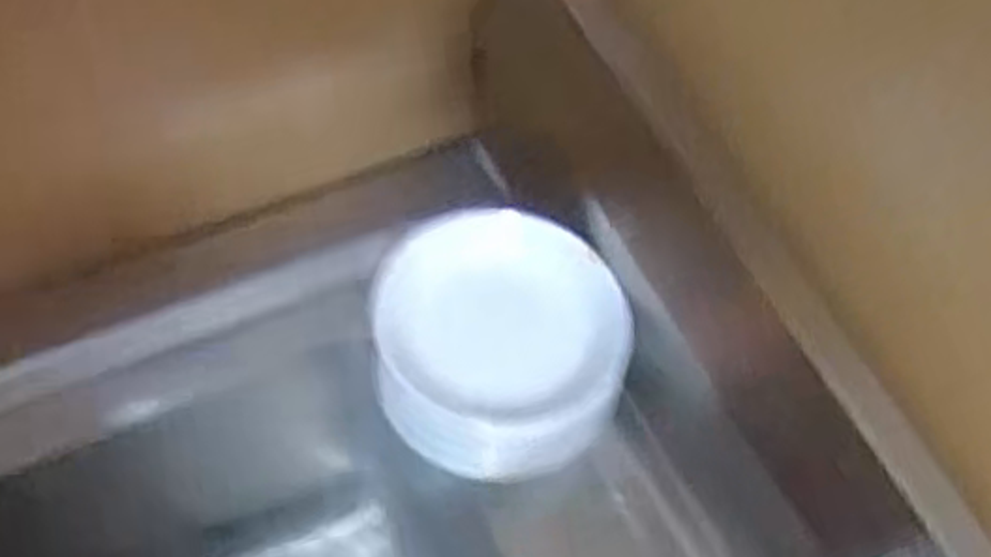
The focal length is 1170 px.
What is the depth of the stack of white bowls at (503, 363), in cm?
47.1
